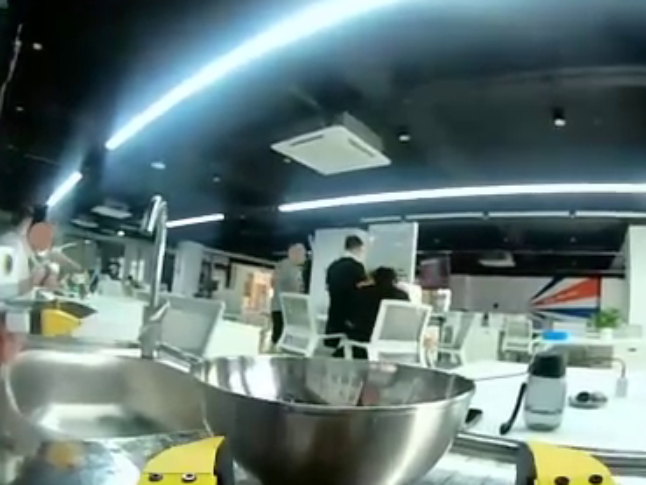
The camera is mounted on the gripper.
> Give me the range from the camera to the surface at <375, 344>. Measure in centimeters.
The surface at <375, 344> sits about 249.7 centimeters away.
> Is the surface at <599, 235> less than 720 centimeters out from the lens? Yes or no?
yes
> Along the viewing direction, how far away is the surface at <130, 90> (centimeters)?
Roughly 289.8 centimeters.
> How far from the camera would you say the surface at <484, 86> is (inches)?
Around 96.5 inches.
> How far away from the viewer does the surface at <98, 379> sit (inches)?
The surface at <98, 379> sits about 23.9 inches away.
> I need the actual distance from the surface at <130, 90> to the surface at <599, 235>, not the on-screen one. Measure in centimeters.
Roughly 604.6 centimeters in a straight line.
